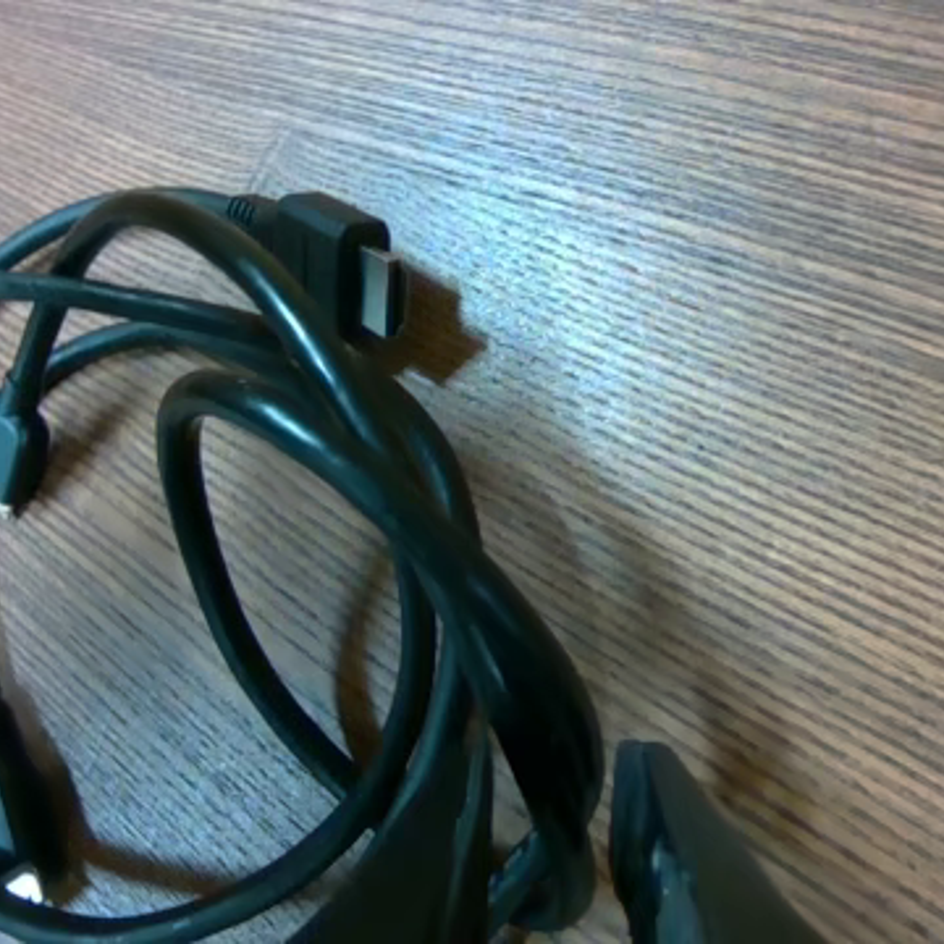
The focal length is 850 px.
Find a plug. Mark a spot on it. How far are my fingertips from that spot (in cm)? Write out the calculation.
Where the fingertips would meet: pixel (561, 782), depth: about 9.5 cm
Plug: pixel (318, 234), depth: about 14.4 cm
Ahead = object depth - fingertip depth = 14.4 - 9.5 = 4.9 cm
Right of the fingertips: about -4.1 cm
Down from the fingertips: about -7.5 cm
Distance = sqrt(ahead^2 + right^2 + down^2) = sqrt(4.9^2 + (-4.1)^2 + (-7.5)^2) = 9.9 cm
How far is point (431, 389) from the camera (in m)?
0.15
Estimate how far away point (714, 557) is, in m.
0.13
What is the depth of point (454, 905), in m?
0.08
